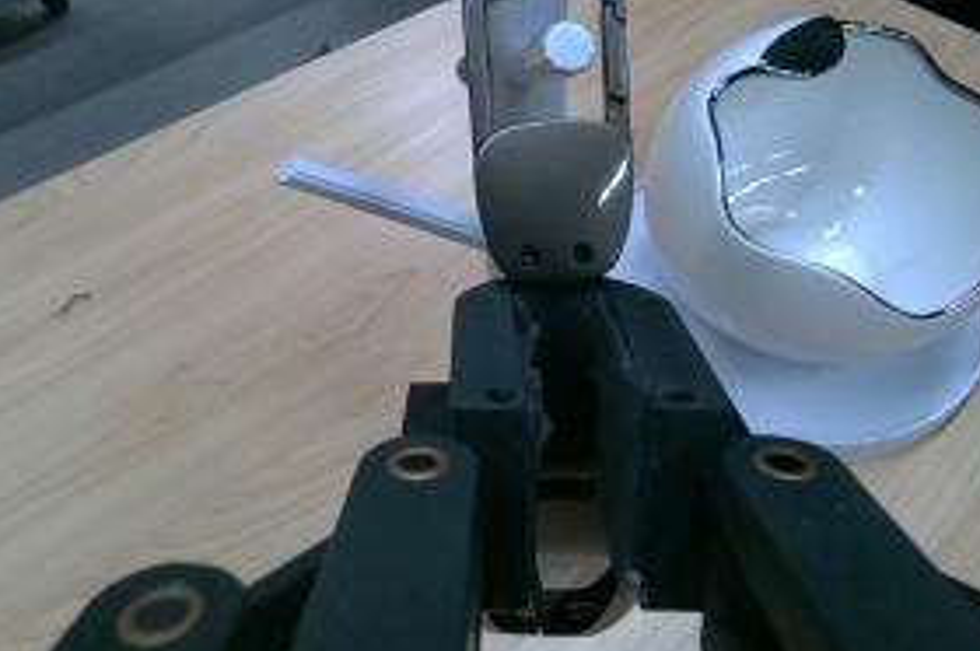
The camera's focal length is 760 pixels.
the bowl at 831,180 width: 12.2 centimeters
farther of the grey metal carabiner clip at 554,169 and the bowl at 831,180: the bowl
